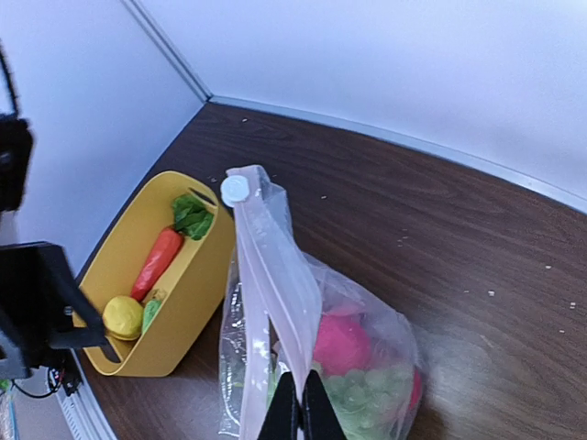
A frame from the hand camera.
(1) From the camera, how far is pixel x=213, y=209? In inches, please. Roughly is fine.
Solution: 20 inches
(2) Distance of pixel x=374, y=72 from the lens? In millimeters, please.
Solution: 417 millimeters
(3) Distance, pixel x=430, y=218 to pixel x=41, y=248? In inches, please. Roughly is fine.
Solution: 17 inches
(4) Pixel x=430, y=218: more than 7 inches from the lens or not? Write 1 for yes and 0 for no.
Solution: 1
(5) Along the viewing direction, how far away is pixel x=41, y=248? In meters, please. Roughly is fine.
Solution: 0.14 meters
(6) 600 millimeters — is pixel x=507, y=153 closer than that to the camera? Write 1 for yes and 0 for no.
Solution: 1
